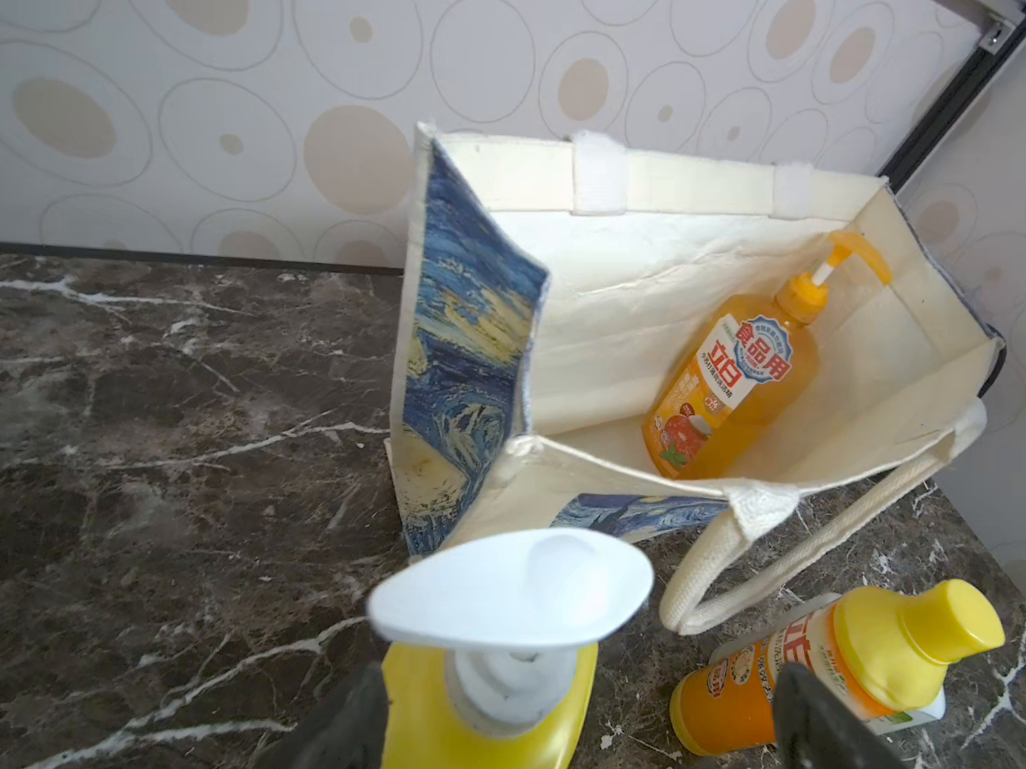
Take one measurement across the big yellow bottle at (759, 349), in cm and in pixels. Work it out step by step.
True size ~ 26.4 cm
Endpoints: (654, 463), (864, 237)
Size in the image = sqrt((864 - 654)**2 + (463 - 237)**2) = 309 px
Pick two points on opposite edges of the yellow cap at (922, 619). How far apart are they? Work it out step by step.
True size ~ 6.3 cm
Endpoints: (854, 676), (966, 583)
Size in the image = sqrt((966 - 854)**2 + (676 - 583)**2) = 146 px
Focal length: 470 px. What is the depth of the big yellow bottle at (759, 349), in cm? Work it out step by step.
Distance from the camera = focal length * true size / size in the image = 470 * 26.4 / 309 = 40.2 cm
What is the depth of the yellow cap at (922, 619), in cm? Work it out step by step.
Distance from the camera = focal length * true size / size in the image = 470 * 6.3 / 146 = 20.3 cm
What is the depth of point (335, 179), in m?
0.497
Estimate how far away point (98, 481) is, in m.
0.332
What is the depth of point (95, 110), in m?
0.391
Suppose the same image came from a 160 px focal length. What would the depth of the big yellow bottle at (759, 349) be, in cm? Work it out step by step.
Distance from the camera = focal length * true size / size in the image = 160 * 26.4 / 309 = 13.7 cm
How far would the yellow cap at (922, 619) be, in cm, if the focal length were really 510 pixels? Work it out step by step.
Distance from the camera = focal length * true size / size in the image = 510 * 6.3 / 146 = 22.0 cm
